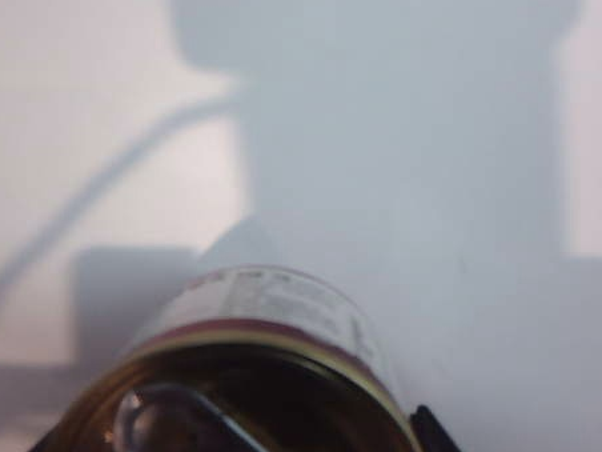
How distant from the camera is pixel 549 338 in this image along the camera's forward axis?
140 mm

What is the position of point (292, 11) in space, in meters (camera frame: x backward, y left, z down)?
(-0.127, 0.002, -0.046)

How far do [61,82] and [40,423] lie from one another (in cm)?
8.3

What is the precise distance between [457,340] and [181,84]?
8.5 centimetres

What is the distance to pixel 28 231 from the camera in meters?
0.14

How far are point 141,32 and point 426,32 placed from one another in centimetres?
6.1

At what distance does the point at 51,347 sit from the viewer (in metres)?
0.15

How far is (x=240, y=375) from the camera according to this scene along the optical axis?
7.6 cm

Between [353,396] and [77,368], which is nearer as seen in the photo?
[353,396]

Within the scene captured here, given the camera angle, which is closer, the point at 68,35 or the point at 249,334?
the point at 249,334

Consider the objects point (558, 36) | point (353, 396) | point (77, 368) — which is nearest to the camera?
point (353, 396)

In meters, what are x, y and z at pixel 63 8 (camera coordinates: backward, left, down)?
(-0.130, 0.051, -0.047)

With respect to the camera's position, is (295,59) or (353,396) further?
(295,59)

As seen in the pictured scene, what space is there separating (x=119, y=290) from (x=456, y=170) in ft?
0.27

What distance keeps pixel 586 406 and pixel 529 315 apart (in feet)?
0.09

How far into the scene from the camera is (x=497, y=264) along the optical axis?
13.7 cm

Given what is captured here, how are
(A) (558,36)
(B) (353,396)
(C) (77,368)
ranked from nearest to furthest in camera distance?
1. (B) (353,396)
2. (A) (558,36)
3. (C) (77,368)

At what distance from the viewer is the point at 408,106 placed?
0.428ft

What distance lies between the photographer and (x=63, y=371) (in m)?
0.15

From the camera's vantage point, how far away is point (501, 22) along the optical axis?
12.5 centimetres

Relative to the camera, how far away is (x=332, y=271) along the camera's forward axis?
140 millimetres

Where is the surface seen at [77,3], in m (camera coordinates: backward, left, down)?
(-0.130, 0.048, -0.048)

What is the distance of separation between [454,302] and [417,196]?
26mm
